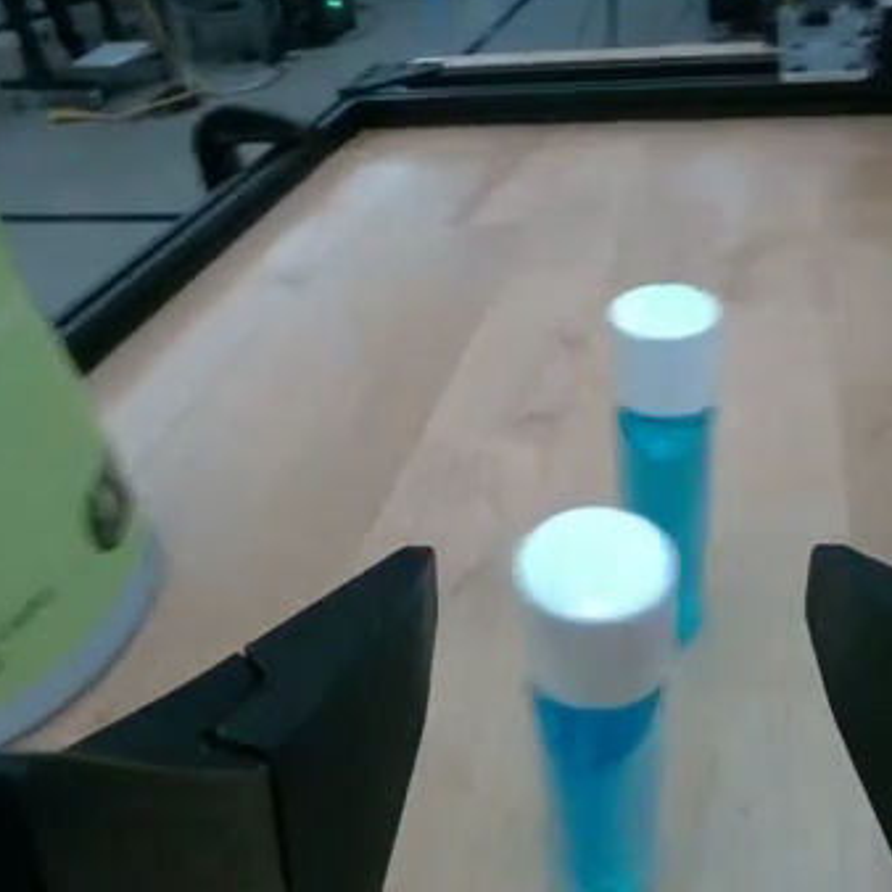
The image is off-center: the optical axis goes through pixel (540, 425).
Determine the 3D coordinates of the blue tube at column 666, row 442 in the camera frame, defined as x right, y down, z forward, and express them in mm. (27, 4, 183)
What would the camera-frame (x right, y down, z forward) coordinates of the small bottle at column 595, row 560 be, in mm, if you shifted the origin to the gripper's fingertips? (-2, 0, 12)
